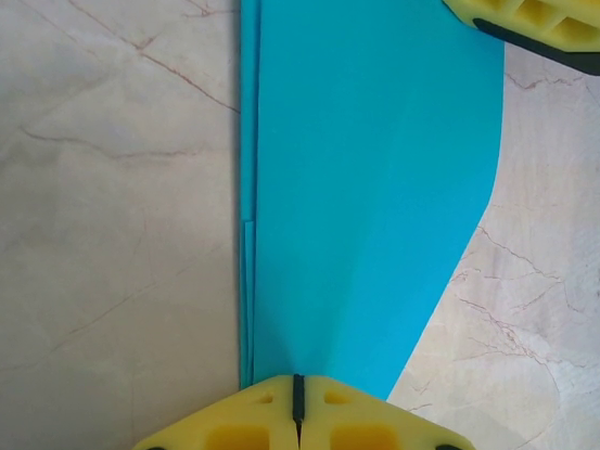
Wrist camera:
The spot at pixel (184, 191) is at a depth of 0.075 metres.
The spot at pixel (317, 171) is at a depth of 0.092 metres.
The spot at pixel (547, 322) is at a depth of 0.181 metres.
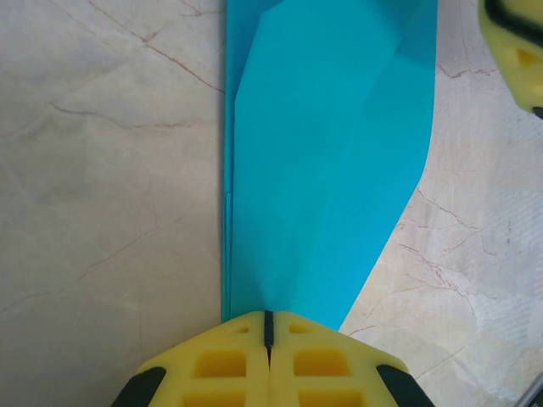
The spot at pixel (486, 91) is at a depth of 0.166 metres.
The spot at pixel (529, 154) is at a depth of 0.219 metres.
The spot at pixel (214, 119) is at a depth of 0.078 metres.
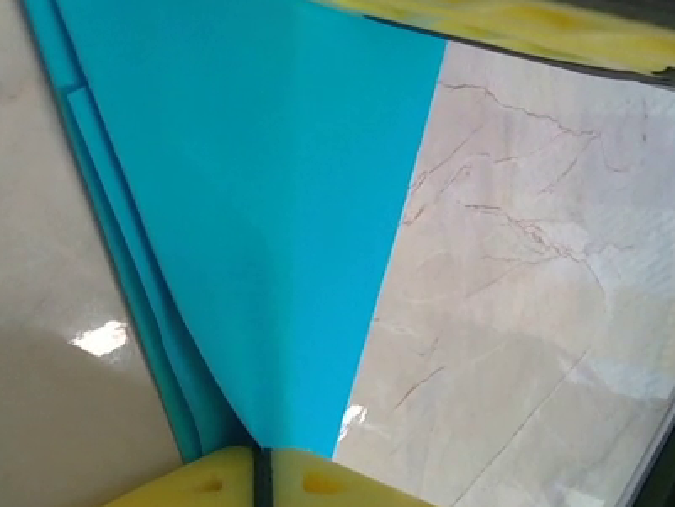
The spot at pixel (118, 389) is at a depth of 0.076 metres.
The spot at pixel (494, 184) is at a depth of 0.150 metres.
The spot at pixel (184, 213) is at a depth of 0.077 metres.
